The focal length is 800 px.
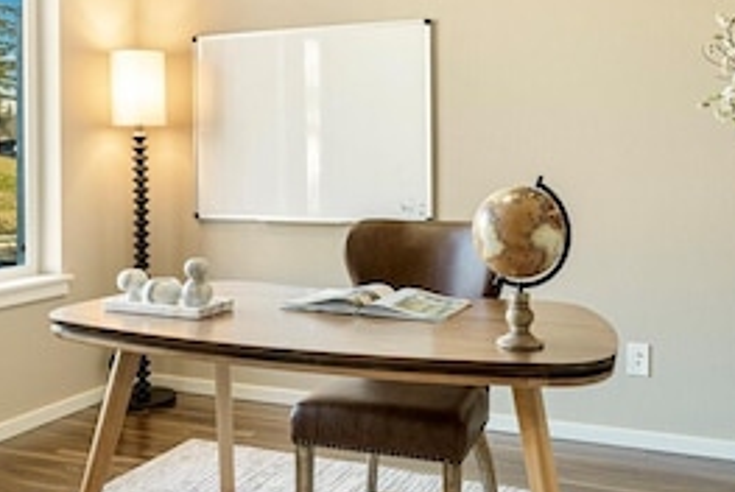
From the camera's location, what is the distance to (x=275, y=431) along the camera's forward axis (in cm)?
350

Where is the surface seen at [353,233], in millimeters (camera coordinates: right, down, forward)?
(-43, -51, 2630)

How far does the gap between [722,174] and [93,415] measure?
2.93 m

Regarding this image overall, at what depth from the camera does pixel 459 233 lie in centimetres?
251

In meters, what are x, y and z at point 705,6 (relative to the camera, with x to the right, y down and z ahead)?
(1.31, -0.93, 2.99)

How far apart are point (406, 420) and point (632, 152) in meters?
1.67

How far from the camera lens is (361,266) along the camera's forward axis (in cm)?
260

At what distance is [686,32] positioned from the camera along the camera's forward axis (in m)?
3.03

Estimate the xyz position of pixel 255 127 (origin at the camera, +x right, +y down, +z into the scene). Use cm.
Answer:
(-53, -58, 379)

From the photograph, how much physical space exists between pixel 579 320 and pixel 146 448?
6.72 feet

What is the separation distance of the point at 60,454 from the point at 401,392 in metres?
1.76

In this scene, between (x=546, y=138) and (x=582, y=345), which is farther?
(x=546, y=138)

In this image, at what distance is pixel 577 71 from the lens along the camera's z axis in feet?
10.5

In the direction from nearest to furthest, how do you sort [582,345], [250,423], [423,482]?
[582,345], [423,482], [250,423]

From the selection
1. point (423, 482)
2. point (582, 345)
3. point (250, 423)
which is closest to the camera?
point (582, 345)

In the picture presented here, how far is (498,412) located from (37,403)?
2028mm

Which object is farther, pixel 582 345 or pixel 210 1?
pixel 210 1

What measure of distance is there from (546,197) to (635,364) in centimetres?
180

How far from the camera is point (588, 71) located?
319cm

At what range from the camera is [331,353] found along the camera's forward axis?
1.71 meters

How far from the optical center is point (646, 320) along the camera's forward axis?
10.5 feet

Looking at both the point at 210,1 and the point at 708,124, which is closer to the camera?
the point at 708,124

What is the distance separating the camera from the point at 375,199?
3.60m
